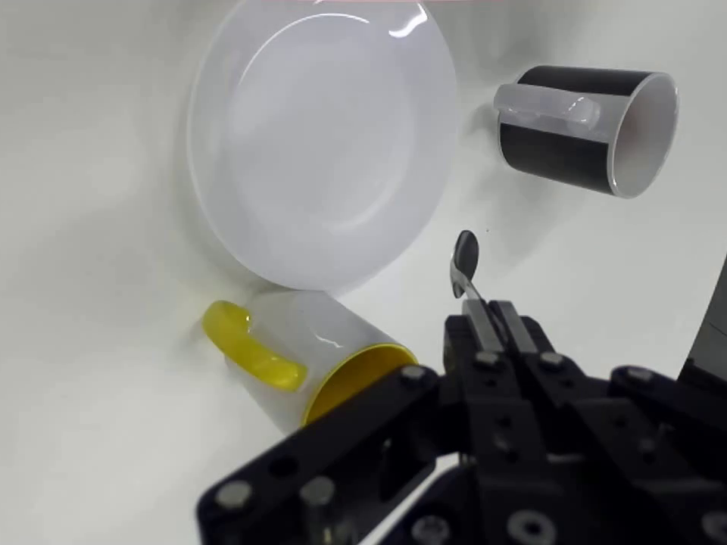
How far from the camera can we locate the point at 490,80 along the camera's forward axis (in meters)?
0.386

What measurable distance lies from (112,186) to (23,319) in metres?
0.077

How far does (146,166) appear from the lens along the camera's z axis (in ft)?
0.870

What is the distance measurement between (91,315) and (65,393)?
46 millimetres

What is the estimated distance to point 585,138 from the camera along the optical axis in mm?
345

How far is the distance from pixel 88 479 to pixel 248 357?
14.2cm

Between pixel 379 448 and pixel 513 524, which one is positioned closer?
pixel 513 524

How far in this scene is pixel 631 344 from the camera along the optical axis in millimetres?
747

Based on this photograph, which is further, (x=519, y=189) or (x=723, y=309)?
(x=723, y=309)

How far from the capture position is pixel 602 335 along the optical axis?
672 mm

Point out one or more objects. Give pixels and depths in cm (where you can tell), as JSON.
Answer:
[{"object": "white plate", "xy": [322, 120], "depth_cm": 31.0}, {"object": "black-and-white mug", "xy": [561, 156], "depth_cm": 37.1}, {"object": "metal spoon", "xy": [467, 257]}]

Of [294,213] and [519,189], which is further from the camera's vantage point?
[519,189]

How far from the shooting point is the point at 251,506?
83mm

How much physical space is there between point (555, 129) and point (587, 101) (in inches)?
1.27

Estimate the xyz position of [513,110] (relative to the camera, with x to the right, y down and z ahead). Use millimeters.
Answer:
(113, -122, 382)

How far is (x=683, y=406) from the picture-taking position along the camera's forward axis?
106 millimetres

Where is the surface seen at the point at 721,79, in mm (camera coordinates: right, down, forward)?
(444, -239, 623)

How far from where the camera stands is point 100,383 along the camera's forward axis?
0.291 meters
